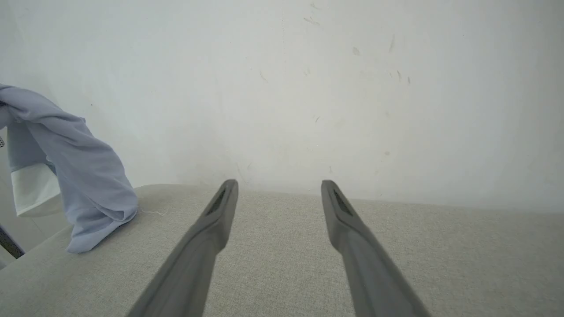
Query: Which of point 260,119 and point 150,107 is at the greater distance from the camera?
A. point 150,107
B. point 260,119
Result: A
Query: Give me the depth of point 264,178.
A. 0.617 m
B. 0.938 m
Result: A
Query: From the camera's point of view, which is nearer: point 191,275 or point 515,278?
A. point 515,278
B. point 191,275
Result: B
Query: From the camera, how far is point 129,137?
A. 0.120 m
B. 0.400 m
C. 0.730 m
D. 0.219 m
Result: C
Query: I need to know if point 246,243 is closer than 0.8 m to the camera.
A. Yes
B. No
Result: A
